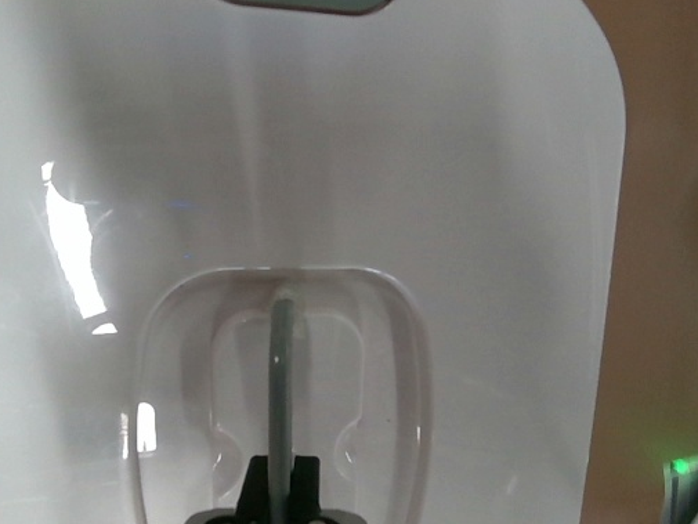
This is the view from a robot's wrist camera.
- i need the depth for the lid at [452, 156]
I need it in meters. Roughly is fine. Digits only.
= 0.24
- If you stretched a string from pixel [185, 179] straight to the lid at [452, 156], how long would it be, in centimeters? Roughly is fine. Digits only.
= 12
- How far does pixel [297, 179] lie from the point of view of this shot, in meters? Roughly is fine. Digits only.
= 0.23
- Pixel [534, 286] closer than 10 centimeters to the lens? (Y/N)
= N.
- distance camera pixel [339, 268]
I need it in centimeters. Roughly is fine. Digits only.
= 24
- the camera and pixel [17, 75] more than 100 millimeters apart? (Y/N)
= Y.
